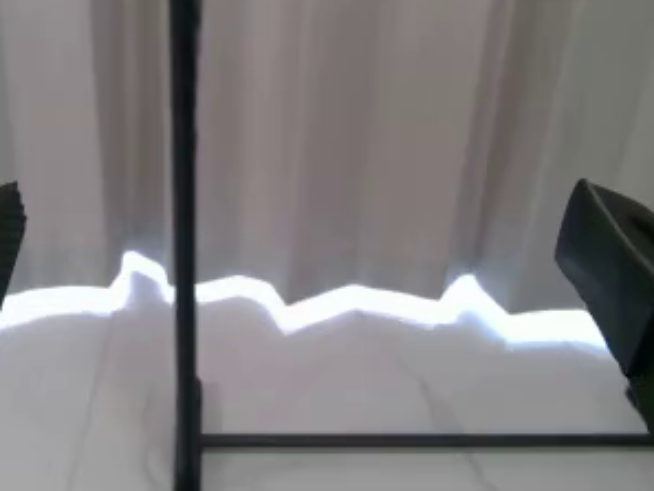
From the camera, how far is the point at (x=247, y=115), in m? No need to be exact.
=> about 1.03 metres
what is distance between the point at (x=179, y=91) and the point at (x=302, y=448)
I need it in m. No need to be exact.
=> about 0.60 metres
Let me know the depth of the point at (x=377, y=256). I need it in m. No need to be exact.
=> about 1.18 metres
